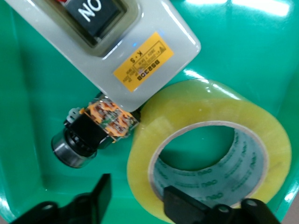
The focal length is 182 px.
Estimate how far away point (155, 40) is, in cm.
8.7
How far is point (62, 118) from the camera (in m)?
0.16
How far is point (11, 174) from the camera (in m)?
0.15
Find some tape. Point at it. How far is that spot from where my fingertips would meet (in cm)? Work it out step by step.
Where the fingertips would meet: at (139, 182), depth: about 16.4 cm
Tape: at (205, 154), depth: about 17.3 cm
Ahead = object depth - fingertip depth = 17.3 - 16.4 = 0.9 cm
Right of the fingertips: about 6.3 cm
Down from the fingertips: about -2.4 cm
Straight-line distance = sqrt(ahead^2 + right^2 + down^2) = sqrt(0.9^2 + 6.3^2 + (-2.4)^2) = 6.8 cm
